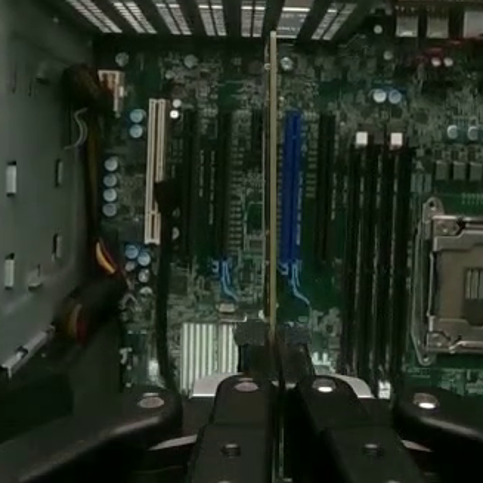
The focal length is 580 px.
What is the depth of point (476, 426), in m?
0.093
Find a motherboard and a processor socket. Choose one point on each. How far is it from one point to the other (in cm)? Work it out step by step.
Motherboard: at (452, 160), depth ≈ 35.3 cm
Processor socket: at (474, 300), depth ≈ 35.3 cm
Gap across the image ≈ 8.7 cm
Depth gap = 35.3 − 35.3 = 0.0 cm
Straight-line distance = √(gap across the image² + depth gap²) = √(8.7² + 0.0²) = 8.7 cm
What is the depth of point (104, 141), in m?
0.354
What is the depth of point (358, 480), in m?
0.077
